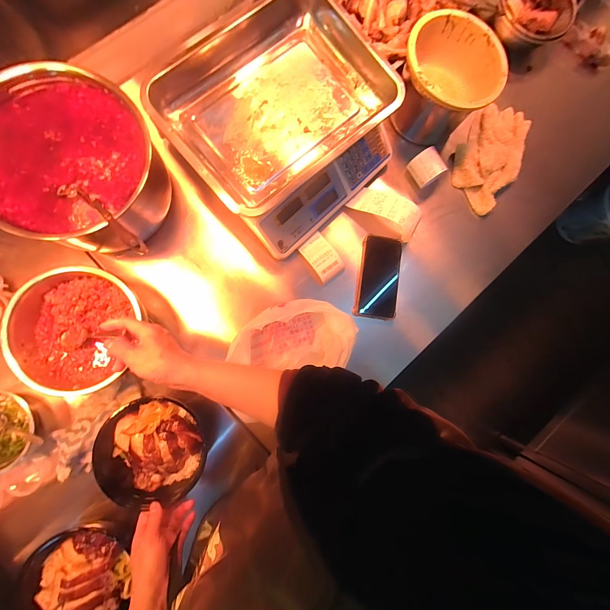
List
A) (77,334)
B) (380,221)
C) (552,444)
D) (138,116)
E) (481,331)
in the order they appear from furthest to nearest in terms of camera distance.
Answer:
(481,331), (552,444), (380,221), (77,334), (138,116)

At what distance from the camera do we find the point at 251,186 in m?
0.451

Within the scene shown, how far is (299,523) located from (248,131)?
533 millimetres

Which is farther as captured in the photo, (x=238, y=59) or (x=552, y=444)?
(x=552, y=444)

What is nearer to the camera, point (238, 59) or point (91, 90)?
point (91, 90)

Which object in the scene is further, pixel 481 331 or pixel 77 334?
pixel 481 331

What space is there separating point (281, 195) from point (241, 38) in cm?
27.2

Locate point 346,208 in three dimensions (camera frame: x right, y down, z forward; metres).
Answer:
(0.087, -0.199, 0.561)

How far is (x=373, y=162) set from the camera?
21.48 inches

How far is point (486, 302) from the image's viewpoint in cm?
185.2

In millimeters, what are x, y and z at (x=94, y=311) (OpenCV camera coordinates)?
(-349, 10, 448)

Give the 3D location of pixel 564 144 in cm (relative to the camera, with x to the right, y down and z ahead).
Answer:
(62.7, -38.8, 65.4)

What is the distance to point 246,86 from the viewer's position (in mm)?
463

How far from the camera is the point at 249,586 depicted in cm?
18.3

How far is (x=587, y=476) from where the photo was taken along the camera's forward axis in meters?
1.053

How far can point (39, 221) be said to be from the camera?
397 millimetres

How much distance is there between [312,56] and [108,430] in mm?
716

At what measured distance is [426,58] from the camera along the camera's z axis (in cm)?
54.8

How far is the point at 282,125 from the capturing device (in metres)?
0.466

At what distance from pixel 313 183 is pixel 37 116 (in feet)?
1.406

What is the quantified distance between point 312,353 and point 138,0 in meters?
0.854

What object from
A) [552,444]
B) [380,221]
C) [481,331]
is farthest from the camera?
[481,331]

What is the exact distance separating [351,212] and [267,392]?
1.336ft
